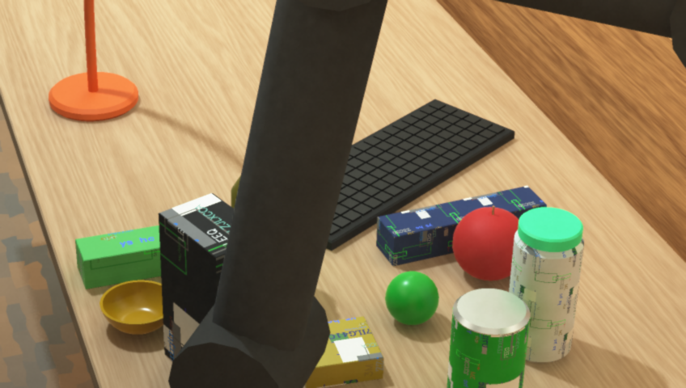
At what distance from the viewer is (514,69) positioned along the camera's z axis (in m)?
2.362

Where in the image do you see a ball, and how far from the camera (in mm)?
(412,297), 1598 mm

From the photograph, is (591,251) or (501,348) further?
(591,251)

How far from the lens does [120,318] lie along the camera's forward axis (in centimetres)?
162.4

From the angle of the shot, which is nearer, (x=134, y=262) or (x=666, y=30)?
(x=666, y=30)

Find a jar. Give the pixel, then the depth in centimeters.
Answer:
(548,279), 152.1 centimeters

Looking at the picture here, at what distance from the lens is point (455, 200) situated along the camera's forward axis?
1853 mm

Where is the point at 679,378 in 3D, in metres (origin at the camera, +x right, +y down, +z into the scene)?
(0.341, 0.187, 1.565)

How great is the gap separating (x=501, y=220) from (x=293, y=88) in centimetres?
55.6

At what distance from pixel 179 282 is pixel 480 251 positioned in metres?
0.348

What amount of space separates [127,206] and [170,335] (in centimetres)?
30.8

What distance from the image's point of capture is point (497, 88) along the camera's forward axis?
82.92 inches

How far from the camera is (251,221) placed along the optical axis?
1.252 metres

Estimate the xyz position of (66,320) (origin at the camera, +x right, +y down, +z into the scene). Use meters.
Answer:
(-0.474, 0.217, 2.648)

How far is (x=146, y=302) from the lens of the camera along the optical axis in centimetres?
164.1

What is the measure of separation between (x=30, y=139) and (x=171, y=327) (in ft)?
1.664

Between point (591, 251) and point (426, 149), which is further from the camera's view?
point (426, 149)

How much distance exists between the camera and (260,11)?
230.2 centimetres

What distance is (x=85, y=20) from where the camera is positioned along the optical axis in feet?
6.476
